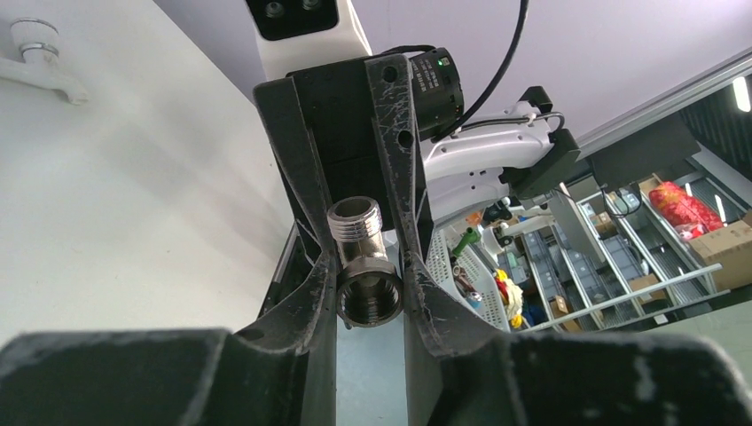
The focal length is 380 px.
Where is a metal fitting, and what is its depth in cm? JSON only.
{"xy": [369, 283], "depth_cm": 13.4}
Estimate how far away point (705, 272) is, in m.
3.374
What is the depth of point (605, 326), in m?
3.895
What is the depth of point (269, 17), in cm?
18.7
